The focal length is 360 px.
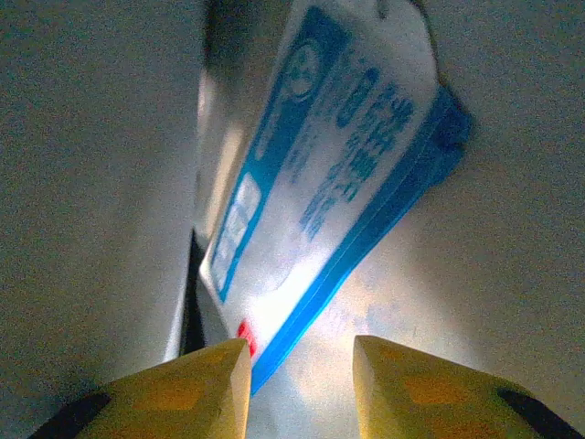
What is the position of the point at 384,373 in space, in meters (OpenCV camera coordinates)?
(0.018, 0.029, 0.070)

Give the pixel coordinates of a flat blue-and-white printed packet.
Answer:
(338, 155)

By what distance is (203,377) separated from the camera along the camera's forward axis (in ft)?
0.230

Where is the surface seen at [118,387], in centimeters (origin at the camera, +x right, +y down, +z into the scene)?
(-3.2, 3.0, 6.7)

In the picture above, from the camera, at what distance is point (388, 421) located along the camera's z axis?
0.060 meters

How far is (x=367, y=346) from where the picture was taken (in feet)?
0.268

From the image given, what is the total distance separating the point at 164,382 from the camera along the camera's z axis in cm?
7.0

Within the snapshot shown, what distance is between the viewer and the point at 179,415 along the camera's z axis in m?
0.058

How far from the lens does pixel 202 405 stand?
0.061 m

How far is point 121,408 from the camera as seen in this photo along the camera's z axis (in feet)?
0.197

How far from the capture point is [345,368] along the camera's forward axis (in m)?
0.146

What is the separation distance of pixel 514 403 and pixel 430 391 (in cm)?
1.4
